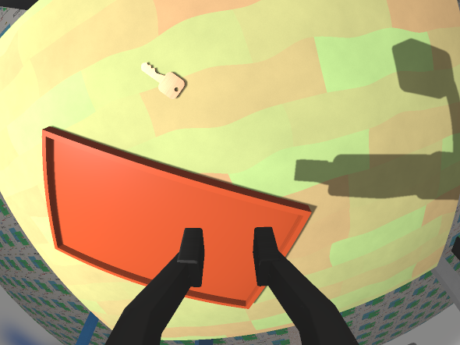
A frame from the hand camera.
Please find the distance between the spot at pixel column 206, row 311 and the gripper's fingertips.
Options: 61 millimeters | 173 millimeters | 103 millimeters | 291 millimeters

291 millimeters

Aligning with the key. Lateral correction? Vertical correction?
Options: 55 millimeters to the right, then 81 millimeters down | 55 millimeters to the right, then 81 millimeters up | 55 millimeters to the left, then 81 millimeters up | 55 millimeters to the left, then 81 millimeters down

55 millimeters to the left, then 81 millimeters up

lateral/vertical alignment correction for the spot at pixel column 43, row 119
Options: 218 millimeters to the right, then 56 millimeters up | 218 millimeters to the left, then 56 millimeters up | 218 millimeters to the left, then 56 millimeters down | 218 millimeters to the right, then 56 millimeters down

218 millimeters to the left, then 56 millimeters up

